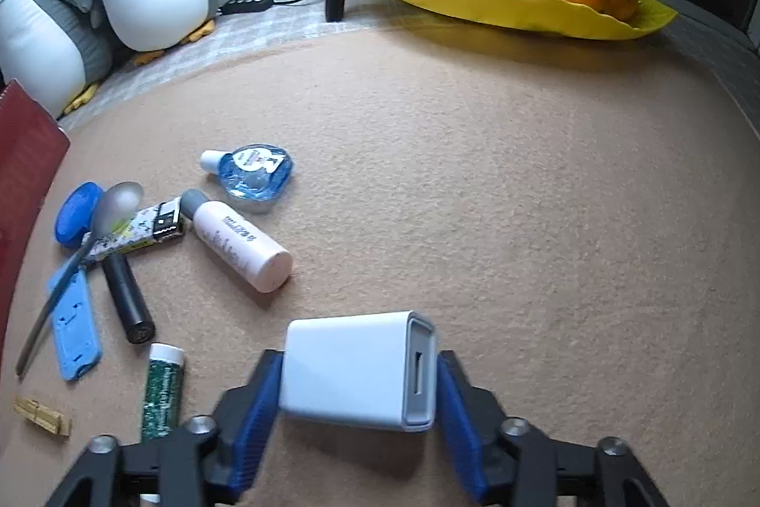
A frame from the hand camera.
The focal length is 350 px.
1. After a 90-degree counterclockwise rotation of the image, is the black cylinder at 136,320 positioned above or below the white charger?
below
2. If the camera pans left, does the black cylinder at 136,320 leave the frame earlier or later than whatever is at the centre right now?
later
